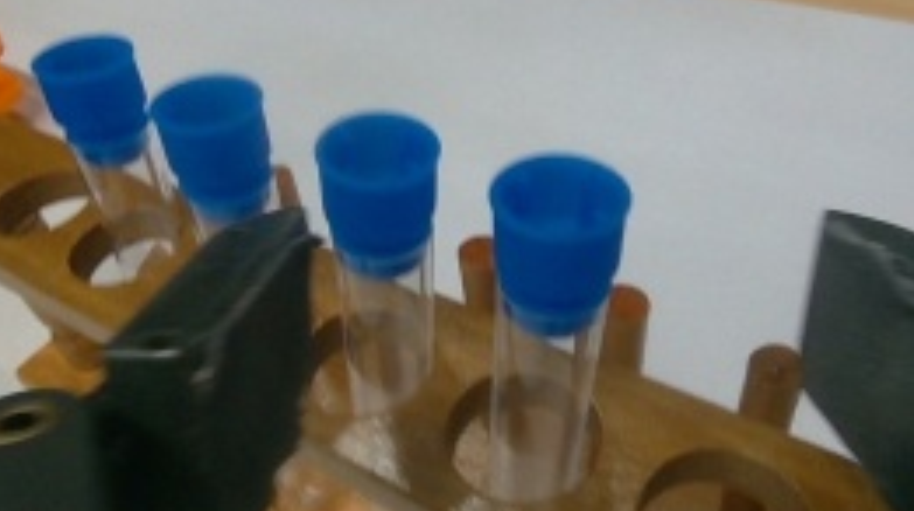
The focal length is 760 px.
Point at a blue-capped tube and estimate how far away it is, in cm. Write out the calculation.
Location: (82, 71)
Endpoints: (74, 40), (167, 259)
Size in the image = √((167 - 74)² + (259 - 40)²) = 238 px
Physical size ≈ 4.3 cm
Distance = focal length × physical size / size in the image = 760 × 4.3 / 238 = 13.7 cm
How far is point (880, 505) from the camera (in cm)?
9.4
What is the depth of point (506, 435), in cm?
10.2
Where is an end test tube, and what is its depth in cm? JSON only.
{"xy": [558, 194], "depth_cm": 7.9}
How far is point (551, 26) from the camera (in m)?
0.369
